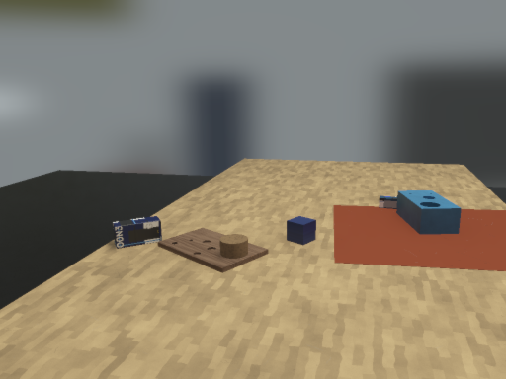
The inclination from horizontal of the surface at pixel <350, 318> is 0°.
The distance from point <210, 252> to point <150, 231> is 5.2in.
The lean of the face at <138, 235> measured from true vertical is 0°.
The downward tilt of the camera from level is 14°.
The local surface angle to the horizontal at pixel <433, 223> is 90°.
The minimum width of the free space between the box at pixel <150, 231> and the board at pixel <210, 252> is 0.6in.
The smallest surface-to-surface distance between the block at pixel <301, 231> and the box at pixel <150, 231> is 8.9in.
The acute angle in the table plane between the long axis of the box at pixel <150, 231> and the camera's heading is 65°.
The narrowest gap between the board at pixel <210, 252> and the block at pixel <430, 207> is 11.5in.
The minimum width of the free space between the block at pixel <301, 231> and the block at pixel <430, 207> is 7.6in.
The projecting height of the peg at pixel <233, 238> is 1.0in.
